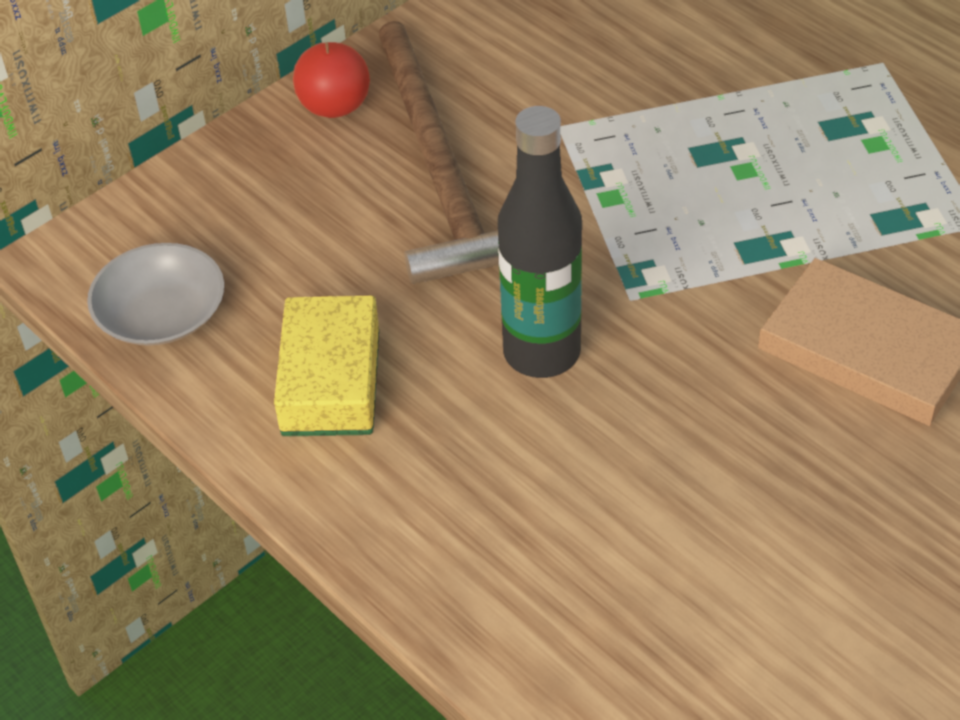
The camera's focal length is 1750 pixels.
Depth to the sponge located at x=327, y=366, please.
=> 4 feet
Is the bottle located at x=540, y=254 small enough across to fit a 0.12 feet opening? Return a boolean.
=> false
What is the depth value of the bottle located at x=540, y=254?
=> 4 feet
Does the bowl located at x=155, y=293 measure less than 0.8 feet from side to side? Return a boolean.
=> true
Checking: how far is the bottle located at x=540, y=254 from the box located at x=867, y=340?
=> 1 foot
